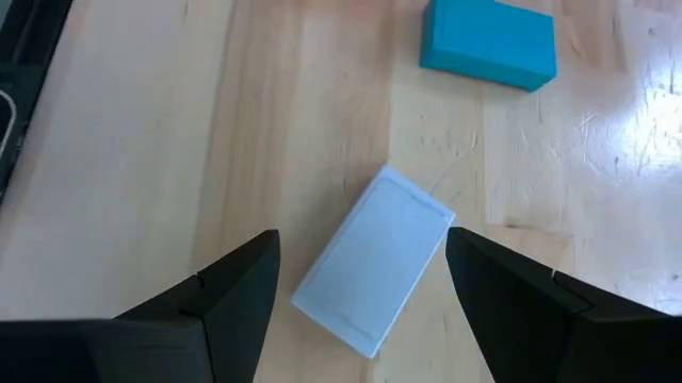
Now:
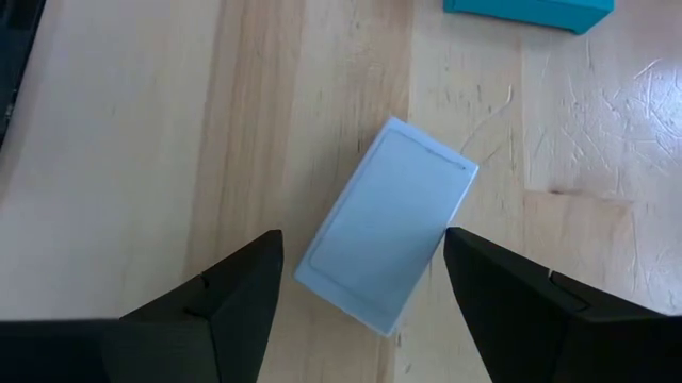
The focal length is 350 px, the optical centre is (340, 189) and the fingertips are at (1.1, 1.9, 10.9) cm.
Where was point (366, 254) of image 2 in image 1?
[356, 283]
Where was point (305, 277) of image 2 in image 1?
[299, 301]
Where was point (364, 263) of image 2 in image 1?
[354, 291]
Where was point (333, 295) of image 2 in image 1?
[323, 318]
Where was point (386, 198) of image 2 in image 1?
[373, 235]
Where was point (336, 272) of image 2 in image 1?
[328, 299]
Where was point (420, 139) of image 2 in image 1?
[406, 186]
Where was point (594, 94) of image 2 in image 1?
[542, 143]
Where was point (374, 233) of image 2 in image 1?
[364, 265]
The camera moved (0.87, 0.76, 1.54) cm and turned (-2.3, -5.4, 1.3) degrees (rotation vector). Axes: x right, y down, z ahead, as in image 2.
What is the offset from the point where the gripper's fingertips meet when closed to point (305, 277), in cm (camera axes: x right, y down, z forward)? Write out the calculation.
Same point in image 1: (299, 301)
Lens distortion: small
Without the rotation = (299, 301) rotated by (2.3, 5.4, -1.3) degrees = (335, 286)
Shift in x = 335 - 305 = 30 px
Pixels from centre = 335 - 340 = -5 px
Depth = (focal length * move right - pixels from centre * move ahead) / shift = (350 * 0.87 - (-5) * 1.54) / 30 = (304.5 - (-7.7)) / 30 = 312.2 / 30 = 10.4 cm
Right of the camera = (x - centre x) * depth / focal length = (305 - 340) * 10.4 / 350 = -1.0 cm
Down from the camera = (y - centre y) * depth / focal length = (277 - 189) * 10.4 / 350 = 2.6 cm
Offset = (right, down, depth) - fingertips = (-1.0, 2.6, 10.4) - (1.1, 1.9, 10.9) = (-2.1, 0.7, -0.5) cm
If I closed now, would that point be between the fingertips? maybe
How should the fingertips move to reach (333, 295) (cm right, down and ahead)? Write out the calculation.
Same point in image 1: (323, 318)
Lens distortion: small
Without the rotation = (323, 318) rotated by (2.3, 5.4, -1.3) degrees = (359, 302)
Shift in x = 359 - 333 = 26 px
Pixels from centre = 359 - 340 = 19 px
Depth = (focal length * move right - pixels from centre * move ahead) / shift = (350 * 0.87 - 19 * 1.54) / 26 = (304.5 - 29.26) / 26 = 275.24 / 26 = 10.6 cm
Right of the camera = (x - centre x) * depth / focal length = (333 - 340) * 10.6 / 350 = -0.2 cm
Down from the camera = (y - centre y) * depth / focal length = (295 - 189) * 10.6 / 350 = 3.2 cm
Offset = (right, down, depth) - fingertips = (-0.2, 3.2, 10.6) - (1.1, 1.9, 10.9) = (-1.3, 1.3, -0.3) cm
If I closed now, would that point be between the fingertips? maybe
